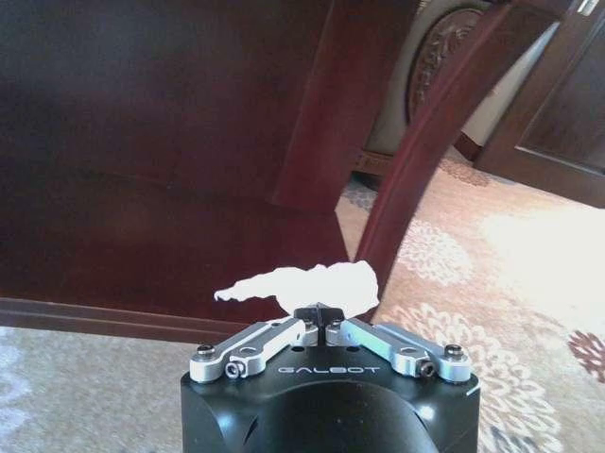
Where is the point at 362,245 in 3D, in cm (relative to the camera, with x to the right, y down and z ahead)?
(11.1, 3.1, 65.1)

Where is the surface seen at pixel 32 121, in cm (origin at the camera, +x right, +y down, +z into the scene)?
(-58.7, -23.6, 80.4)

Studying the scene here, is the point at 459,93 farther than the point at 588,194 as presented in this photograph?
No

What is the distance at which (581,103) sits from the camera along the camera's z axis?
1.733 meters

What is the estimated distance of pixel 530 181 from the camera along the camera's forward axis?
6.390 ft

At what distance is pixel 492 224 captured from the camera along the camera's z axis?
146.9 centimetres

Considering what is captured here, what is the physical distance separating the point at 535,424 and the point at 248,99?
937mm

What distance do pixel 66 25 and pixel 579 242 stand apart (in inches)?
76.13

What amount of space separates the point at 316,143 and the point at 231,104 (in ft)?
0.740

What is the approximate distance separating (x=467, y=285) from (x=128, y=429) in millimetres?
937

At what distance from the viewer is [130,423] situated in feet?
1.820

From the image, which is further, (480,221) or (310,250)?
(480,221)

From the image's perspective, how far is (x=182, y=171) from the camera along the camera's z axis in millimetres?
913

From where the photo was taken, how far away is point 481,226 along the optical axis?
143.1 centimetres

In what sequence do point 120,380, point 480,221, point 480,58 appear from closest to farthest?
point 480,58
point 120,380
point 480,221

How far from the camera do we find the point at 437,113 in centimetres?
50.6

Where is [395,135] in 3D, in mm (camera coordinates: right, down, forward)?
(322, -312, 1232)

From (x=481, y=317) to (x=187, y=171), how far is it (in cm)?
86.4

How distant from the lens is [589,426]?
80.6 centimetres

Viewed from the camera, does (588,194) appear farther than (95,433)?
Yes

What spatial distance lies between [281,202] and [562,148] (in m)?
1.655

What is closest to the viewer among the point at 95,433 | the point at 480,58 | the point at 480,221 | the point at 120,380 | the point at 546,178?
the point at 480,58

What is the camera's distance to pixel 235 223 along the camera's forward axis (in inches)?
35.04
